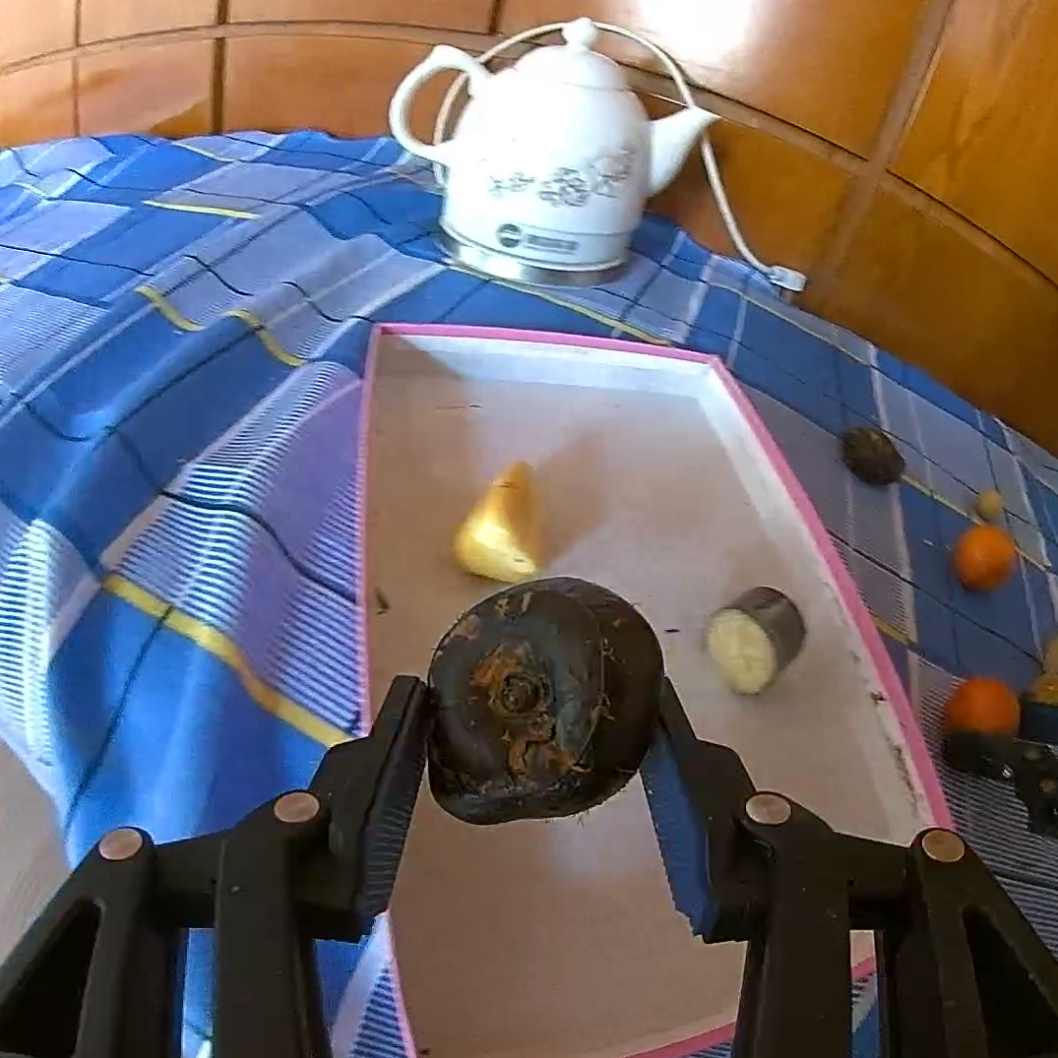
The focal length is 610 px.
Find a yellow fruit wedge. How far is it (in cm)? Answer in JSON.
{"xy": [497, 536], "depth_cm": 19.6}
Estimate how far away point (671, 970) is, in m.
0.142
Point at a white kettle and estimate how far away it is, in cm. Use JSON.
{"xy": [552, 159], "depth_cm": 33.7}
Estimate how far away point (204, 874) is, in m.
0.065
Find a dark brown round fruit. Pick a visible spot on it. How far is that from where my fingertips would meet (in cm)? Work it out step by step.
Where the fingertips would meet: at (528, 690), depth: about 13.1 cm
Dark brown round fruit: at (546, 679), depth: about 10.0 cm
Ahead = object depth - fingertip depth = 10.0 - 13.1 = -3.1 cm
Right of the fingertips: about 0.3 cm
Down from the fingertips: about -1.0 cm
Total distance = sqrt(ahead^2 + right^2 + down^2) = sqrt((-3.1)^2 + 0.3^2 + (-1.0)^2) = 3.3 cm
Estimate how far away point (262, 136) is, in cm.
55.5
